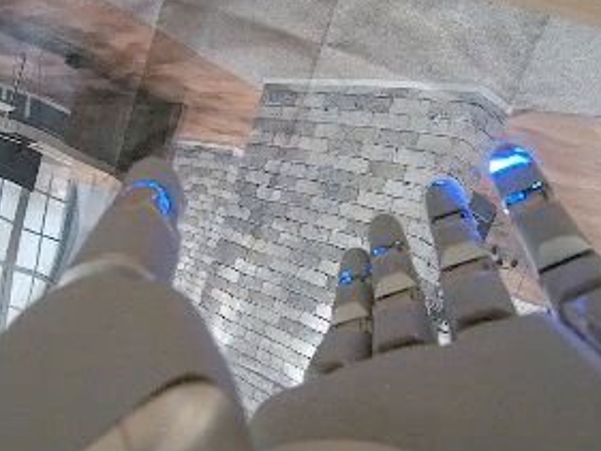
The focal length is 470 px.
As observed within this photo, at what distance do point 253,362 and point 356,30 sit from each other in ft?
1.353

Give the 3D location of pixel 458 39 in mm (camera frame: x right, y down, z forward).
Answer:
(175, -191, 543)

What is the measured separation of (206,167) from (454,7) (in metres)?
0.340

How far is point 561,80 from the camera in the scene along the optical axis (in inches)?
21.09

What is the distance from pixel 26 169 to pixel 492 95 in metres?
0.636

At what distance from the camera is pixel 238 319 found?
64.3cm

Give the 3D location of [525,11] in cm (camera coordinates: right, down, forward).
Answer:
(24.1, -21.2, 53.0)

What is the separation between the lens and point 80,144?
2.135ft

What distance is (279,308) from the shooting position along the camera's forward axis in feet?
2.066

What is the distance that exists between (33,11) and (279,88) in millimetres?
357

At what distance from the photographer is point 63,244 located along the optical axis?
0.680m

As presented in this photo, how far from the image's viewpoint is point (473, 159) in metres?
0.561

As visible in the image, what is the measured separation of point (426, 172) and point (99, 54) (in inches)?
17.88

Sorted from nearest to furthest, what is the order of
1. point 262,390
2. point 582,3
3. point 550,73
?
point 582,3, point 550,73, point 262,390

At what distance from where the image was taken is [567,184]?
555 millimetres

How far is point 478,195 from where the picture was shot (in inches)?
22.26

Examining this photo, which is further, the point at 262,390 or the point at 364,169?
the point at 262,390

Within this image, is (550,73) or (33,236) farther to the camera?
(33,236)

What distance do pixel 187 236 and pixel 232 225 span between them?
0.067m

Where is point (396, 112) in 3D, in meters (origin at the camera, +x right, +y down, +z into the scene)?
(0.112, -0.123, 0.568)

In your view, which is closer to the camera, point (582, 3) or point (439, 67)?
point (582, 3)

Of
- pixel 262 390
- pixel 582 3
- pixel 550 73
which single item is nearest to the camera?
pixel 582 3

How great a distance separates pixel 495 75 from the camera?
0.544 m
